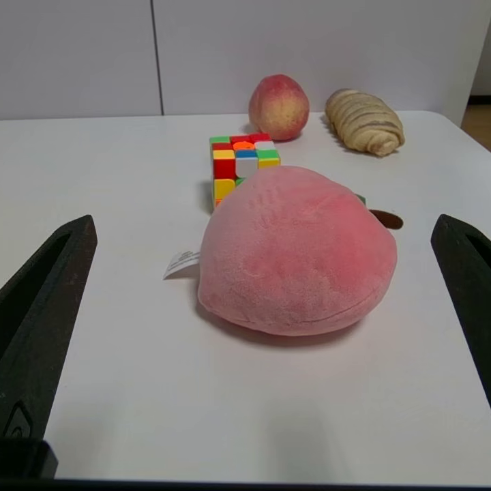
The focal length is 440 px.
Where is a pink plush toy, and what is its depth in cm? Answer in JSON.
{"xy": [296, 253], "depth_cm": 23.5}
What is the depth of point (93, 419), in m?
0.232
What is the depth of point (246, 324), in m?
0.263
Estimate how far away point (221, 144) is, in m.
0.387
